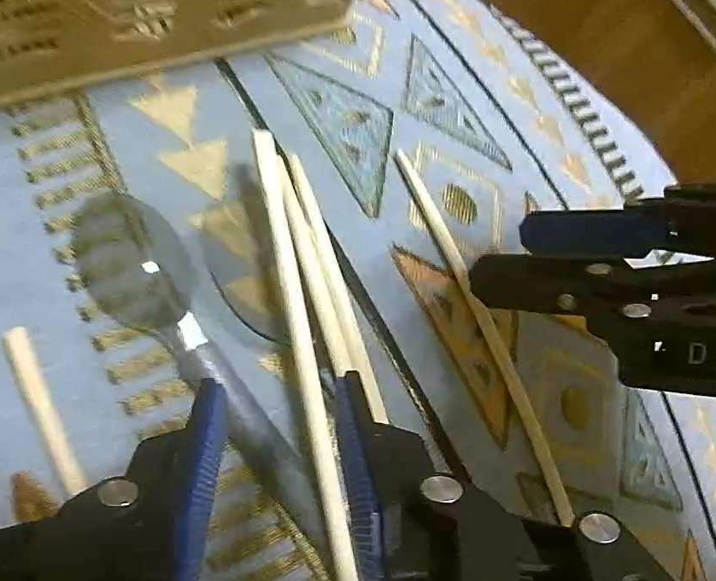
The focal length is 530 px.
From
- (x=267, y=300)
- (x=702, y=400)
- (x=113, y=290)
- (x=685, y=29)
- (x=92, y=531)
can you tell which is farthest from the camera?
(x=685, y=29)

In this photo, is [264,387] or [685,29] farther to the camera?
[685,29]

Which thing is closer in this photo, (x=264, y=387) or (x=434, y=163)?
(x=264, y=387)

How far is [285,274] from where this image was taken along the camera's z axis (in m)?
0.163

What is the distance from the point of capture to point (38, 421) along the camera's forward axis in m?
0.128

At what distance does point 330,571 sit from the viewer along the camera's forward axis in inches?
5.85

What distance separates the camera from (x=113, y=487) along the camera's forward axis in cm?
7.5

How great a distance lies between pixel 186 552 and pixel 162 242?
0.381 ft

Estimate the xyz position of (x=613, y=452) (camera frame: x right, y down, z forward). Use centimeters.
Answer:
(11.9, 7.4, 21.3)

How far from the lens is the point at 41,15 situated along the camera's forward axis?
0.424 feet

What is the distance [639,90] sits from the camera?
0.703 meters

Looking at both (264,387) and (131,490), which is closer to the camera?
(131,490)

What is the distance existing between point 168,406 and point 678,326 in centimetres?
13.8

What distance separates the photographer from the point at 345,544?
150 millimetres

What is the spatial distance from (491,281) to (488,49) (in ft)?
0.573

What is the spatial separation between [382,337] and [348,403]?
7.2 centimetres

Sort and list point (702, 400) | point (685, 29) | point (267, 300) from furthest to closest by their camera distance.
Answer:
point (685, 29) > point (702, 400) > point (267, 300)

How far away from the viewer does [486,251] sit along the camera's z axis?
218 mm

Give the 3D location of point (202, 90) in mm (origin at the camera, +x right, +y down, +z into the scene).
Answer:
(-59, -79, 189)

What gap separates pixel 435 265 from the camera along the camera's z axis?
20.4 cm

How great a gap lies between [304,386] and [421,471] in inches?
2.91

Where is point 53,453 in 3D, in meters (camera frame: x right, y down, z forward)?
(-0.085, 0.048, 0.127)

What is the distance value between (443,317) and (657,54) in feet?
2.367
